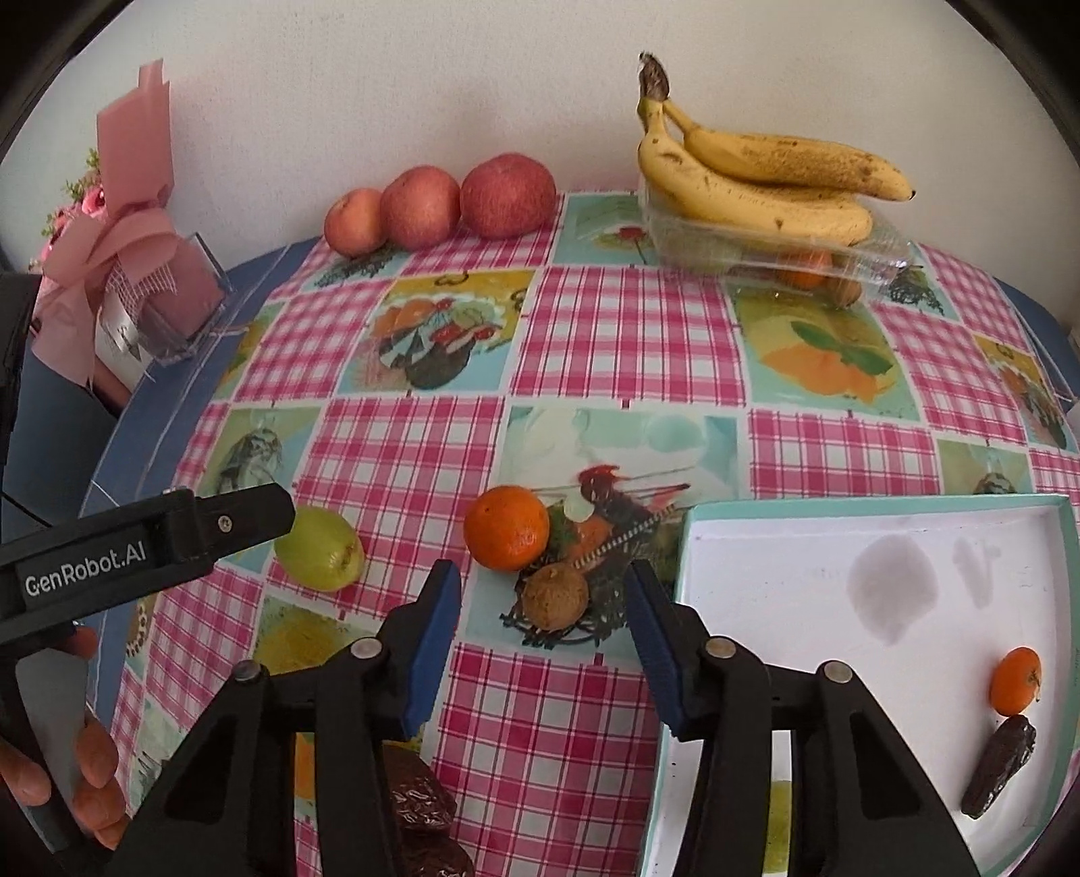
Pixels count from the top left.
Planning a pinch grasp on the smooth round tangerine seen at (507, 528): how wide is it?
[1] 5.8 centimetres [2] 3.4 centimetres
2
I want to know how far the smooth round tangerine seen at (507, 528) is from the camera.
[1] 54.9 centimetres [2] 8.5 centimetres [3] 15.8 centimetres [4] 29.4 centimetres
3
